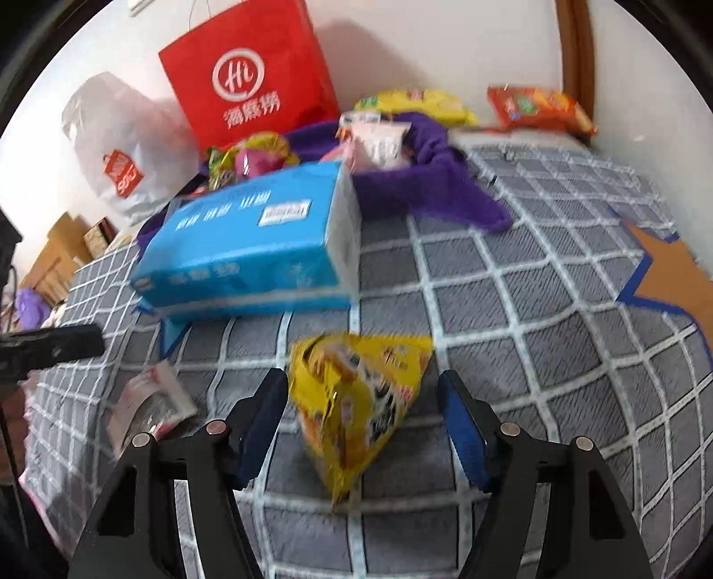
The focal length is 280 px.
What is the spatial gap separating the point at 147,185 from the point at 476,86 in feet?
2.03

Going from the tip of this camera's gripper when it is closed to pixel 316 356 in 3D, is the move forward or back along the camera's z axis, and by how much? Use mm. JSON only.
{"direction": "back", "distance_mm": 40}

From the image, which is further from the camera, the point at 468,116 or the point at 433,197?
the point at 468,116

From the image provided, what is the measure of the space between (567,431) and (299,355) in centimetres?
11.8

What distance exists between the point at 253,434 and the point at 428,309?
10.7 cm

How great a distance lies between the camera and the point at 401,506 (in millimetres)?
84

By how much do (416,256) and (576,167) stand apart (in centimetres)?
24.5

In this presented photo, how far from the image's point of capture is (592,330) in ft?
0.36

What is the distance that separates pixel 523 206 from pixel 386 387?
0.18 m

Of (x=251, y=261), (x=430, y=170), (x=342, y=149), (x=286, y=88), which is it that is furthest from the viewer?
(x=286, y=88)

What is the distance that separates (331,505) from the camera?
8.8 cm

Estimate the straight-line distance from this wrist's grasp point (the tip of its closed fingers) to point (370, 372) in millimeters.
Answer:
41

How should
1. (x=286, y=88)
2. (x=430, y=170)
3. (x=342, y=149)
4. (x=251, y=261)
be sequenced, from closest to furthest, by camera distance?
1. (x=251, y=261)
2. (x=430, y=170)
3. (x=342, y=149)
4. (x=286, y=88)

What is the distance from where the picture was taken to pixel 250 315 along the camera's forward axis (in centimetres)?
16.7

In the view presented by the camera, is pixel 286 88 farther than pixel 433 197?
Yes

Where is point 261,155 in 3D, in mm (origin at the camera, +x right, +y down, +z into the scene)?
(-106, -156, 245)

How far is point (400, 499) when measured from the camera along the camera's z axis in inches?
3.39

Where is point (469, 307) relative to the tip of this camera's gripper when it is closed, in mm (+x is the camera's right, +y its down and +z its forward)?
(57, -34, 11)

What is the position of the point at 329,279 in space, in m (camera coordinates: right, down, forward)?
(-0.016, -0.012, 0.132)

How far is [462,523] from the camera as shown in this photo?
2.94 inches

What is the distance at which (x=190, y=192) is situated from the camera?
315 millimetres

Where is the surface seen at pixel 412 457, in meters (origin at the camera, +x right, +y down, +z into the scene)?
(0.021, 0.063, 0.098)

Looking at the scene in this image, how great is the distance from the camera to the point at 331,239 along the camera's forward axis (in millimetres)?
121

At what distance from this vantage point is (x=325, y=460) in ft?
0.27

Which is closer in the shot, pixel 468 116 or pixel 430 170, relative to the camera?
pixel 430 170

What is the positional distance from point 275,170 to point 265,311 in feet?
0.59

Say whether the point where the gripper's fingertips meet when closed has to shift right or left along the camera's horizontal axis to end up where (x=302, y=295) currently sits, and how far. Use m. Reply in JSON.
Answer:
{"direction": "left", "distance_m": 0.033}
